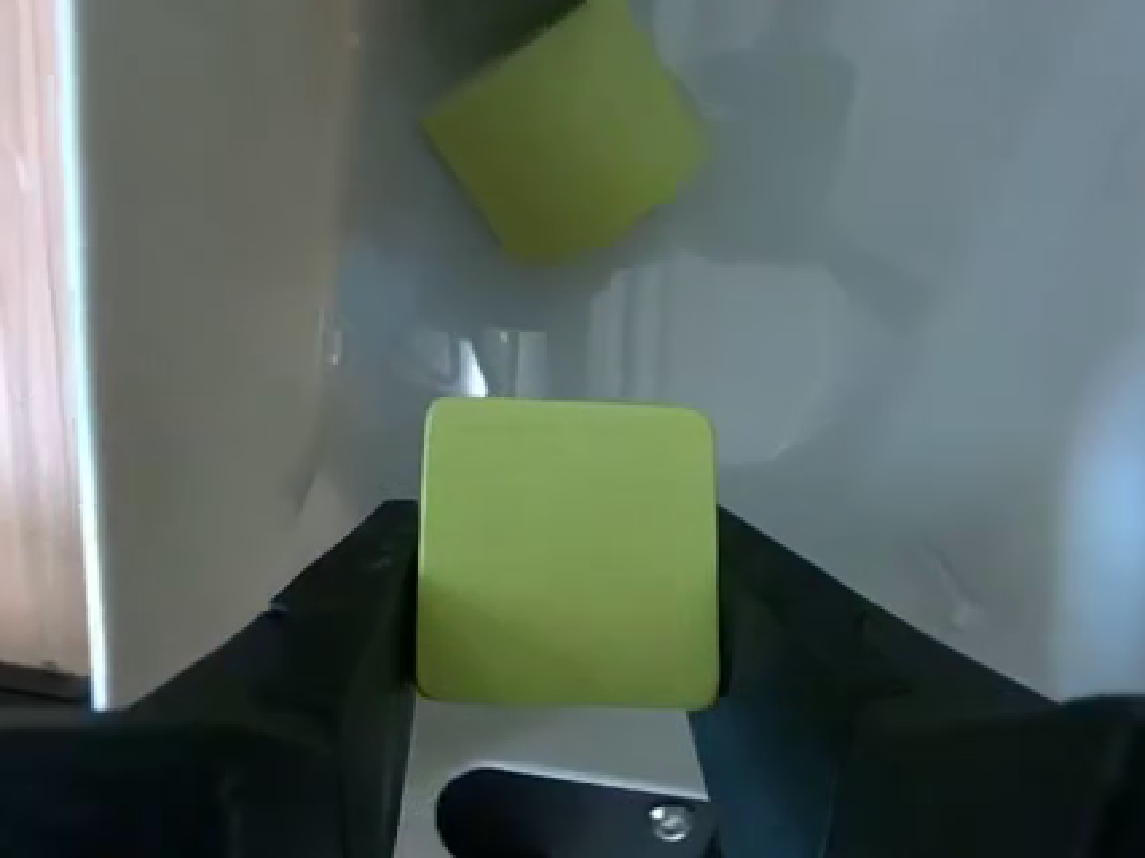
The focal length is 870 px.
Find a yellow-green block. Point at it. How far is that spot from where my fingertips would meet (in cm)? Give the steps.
Where the fingertips would meet: at (547, 545), depth ≈ 11.0 cm
Yellow-green block: at (564, 618), depth ≈ 8.4 cm
Ahead = object depth − fingertip depth = 8.4 − 11.0 = -2.6 cm
Right of the fingertips ≈ -0.1 cm
Down from the fingertips ≈ 0.2 cm
Distance = √(ahead² + right² + down²) = √((-2.6)² + (-0.1)² + 0.2²) = 2.6 cm
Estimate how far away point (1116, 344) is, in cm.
15.4
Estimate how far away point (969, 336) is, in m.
0.15
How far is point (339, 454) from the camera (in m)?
0.17
